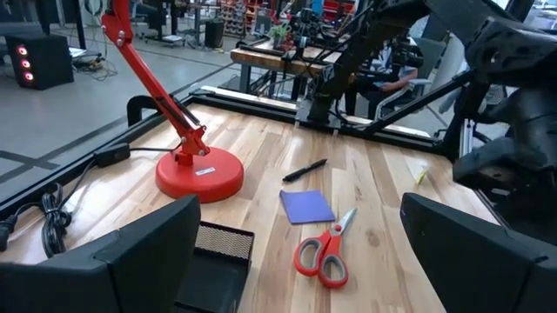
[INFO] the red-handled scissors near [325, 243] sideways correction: Right 5.4 cm
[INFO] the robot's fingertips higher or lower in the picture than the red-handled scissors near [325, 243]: Higher
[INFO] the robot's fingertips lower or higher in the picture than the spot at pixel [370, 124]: Lower
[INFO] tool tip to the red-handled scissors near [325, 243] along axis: 23.7 cm
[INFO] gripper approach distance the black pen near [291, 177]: 40.0 cm
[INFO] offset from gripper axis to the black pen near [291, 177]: Right 0.9 cm, down 16.4 cm
